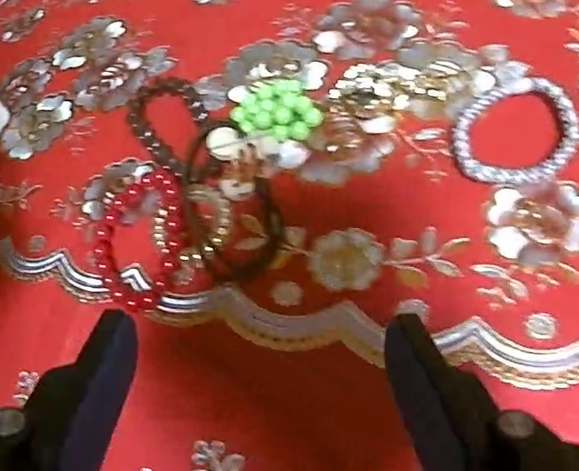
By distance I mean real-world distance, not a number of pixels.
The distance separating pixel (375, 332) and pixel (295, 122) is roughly 10.9 centimeters.
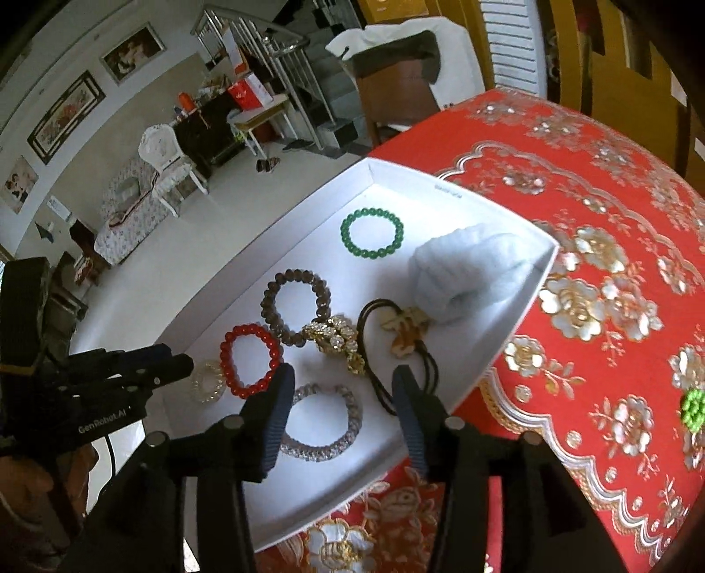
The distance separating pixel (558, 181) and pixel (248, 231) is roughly 177.0 centimeters.
